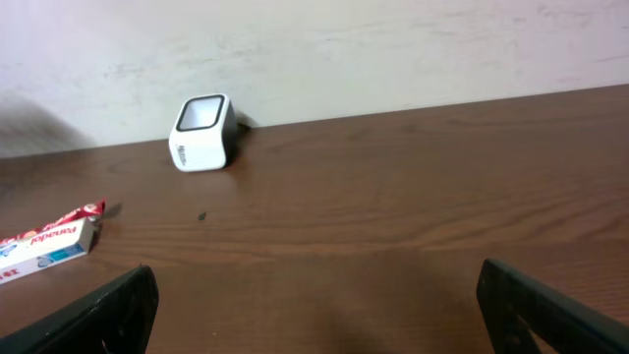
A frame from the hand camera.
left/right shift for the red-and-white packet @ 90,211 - Left 0.30 m
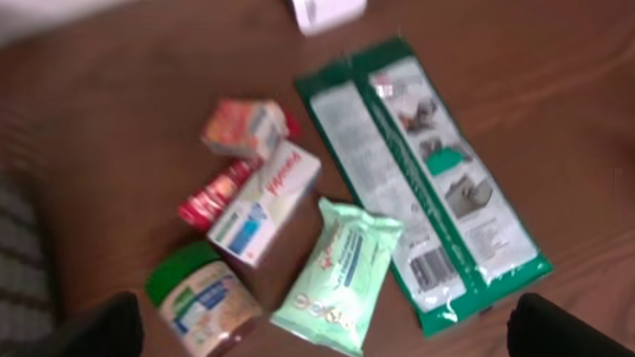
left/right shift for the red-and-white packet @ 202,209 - Left 0.12 m
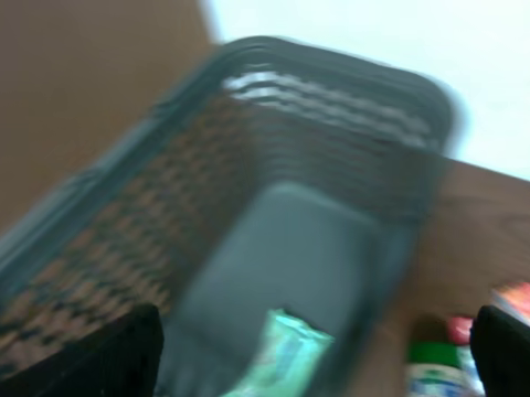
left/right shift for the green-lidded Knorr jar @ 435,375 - Right 0.14 m
